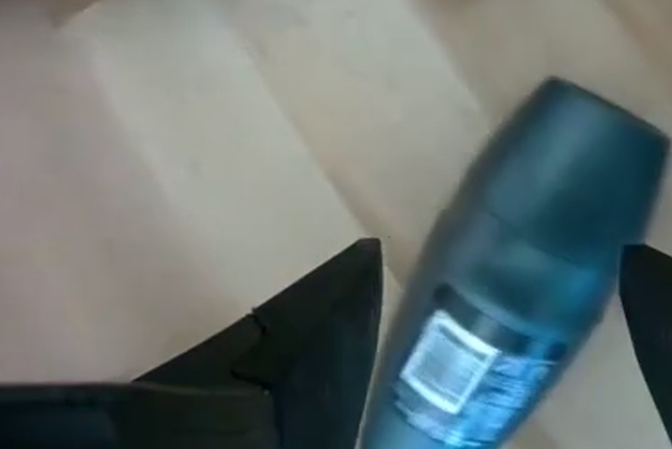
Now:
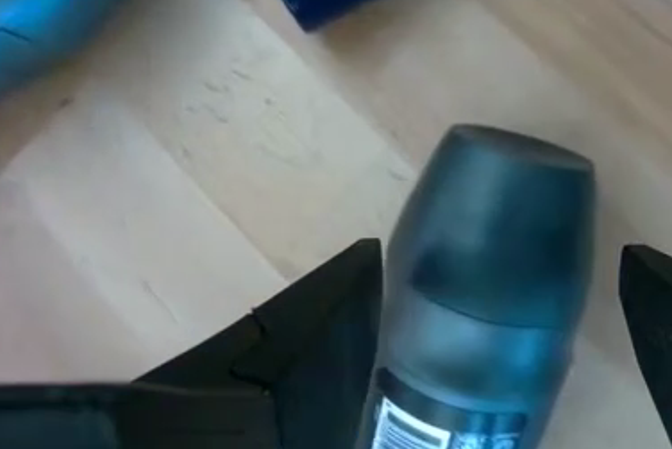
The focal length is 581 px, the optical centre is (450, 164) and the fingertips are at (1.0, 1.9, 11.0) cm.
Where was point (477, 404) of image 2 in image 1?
[523, 326]
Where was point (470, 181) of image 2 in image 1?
[563, 127]
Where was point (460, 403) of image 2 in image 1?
[508, 322]
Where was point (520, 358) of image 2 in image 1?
[572, 292]
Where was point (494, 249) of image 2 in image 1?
[569, 194]
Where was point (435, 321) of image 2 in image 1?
[502, 245]
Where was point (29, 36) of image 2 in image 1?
out of view
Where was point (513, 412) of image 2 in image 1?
[555, 341]
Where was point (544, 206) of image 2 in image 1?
[625, 165]
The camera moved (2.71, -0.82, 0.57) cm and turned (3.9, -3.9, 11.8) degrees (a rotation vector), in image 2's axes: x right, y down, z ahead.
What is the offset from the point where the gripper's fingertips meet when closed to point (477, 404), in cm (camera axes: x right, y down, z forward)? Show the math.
Same point in image 1: (523, 326)
Lens distortion: small
Corrected for the turn = (523, 326) rotated by (-3.9, 3.9, -11.8) degrees = (602, 348)
Parallax in x = 602 - 477 = 125 px
Pixels from centre = 602 - 450 = 152 px
Depth = (focal length · move right - pixels from centre · move ahead) / parallax = (581 · 2.71 - 152 · 0.57) / 125 = (1574.51 - 86.64) / 125 = 1487.87 / 125 = 11.9 cm
Right of the camera = (x - centre x) · depth / focal length = (477 - 450) · 11.9 / 581 = 0.6 cm
Down from the camera = (y - centre y) · depth / focal length = (404 - 164) · 11.9 / 581 = 4.9 cm
From the fingertips = (right, down, depth) - fingertips = (0.6, 4.9, 11.9) - (1.0, 1.9, 11.0) = (-0.4, 3.0, 0.9) cm
Between the fingers? no
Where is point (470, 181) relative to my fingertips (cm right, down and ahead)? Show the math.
Same point in image 1: (563, 127)
Lens distortion: small
Corrected for the turn = (563, 127) rotated by (-3.9, 3.9, -11.8) degrees = (598, 139)
Parallax in x = 598 - 470 = 128 px
Pixels from centre = 598 - 450 = 148 px
Depth = (focal length · move right - pixels from centre · move ahead) / parallax = (581 · 2.71 - 148 · 0.57) / 128 = (1574.51 - 84.36) / 128 = 1490.15 / 128 = 11.6 cm
Right of the camera = (x - centre x) · depth / focal length = (470 - 450) · 11.6 / 581 = 0.4 cm
Down from the camera = (y - centre y) · depth / focal length = (181 - 164) · 11.6 / 581 = 0.3 cm
From the fingertips = (right, down, depth) - fingertips = (0.4, 0.3, 11.6) - (1.0, 1.9, 11.0) = (-0.6, -1.6, 0.6) cm
Between the fingers? maybe
